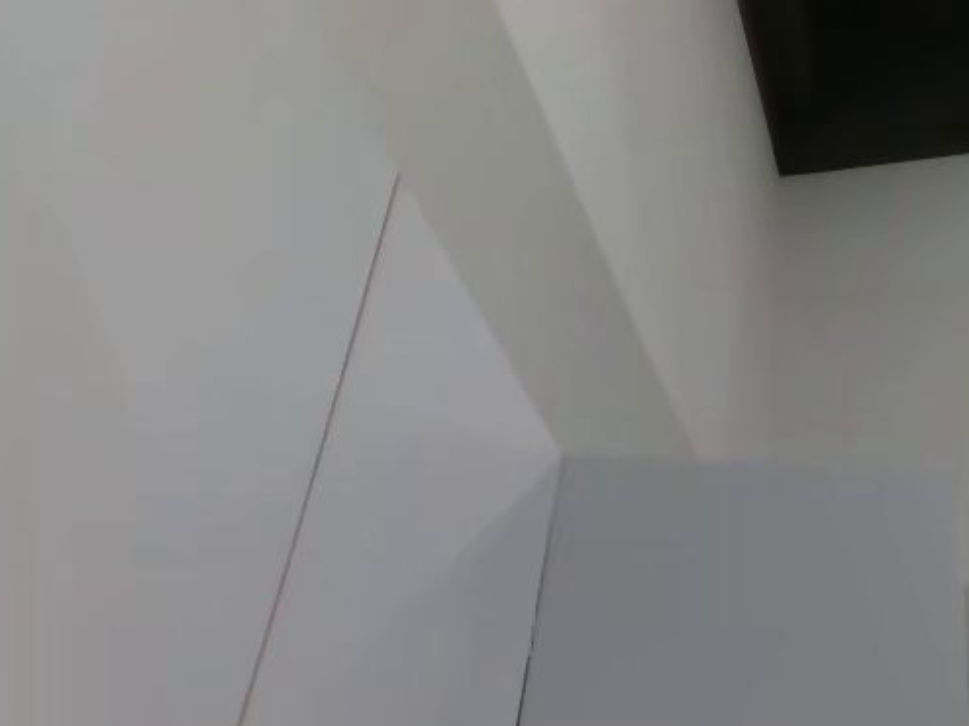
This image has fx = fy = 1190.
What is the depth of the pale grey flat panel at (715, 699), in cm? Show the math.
Actual size ≈ 38.0 cm
Endpoints: (526, 699), (966, 699)
Size in pixels = 966 − 526 = 440 px
Depth = focal length × actual size / size in pixels = 1190 × 38.0 / 440 = 102.8 cm
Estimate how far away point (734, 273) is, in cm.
217.2
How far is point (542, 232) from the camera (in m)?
1.294
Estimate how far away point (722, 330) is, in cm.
206.0
